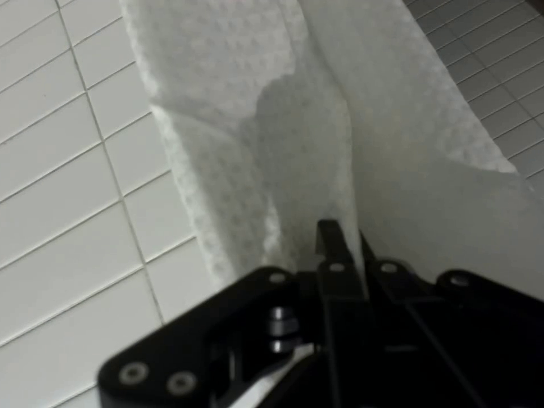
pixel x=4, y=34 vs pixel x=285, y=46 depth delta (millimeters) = 321
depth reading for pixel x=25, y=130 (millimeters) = 485
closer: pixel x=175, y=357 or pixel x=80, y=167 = pixel x=175, y=357
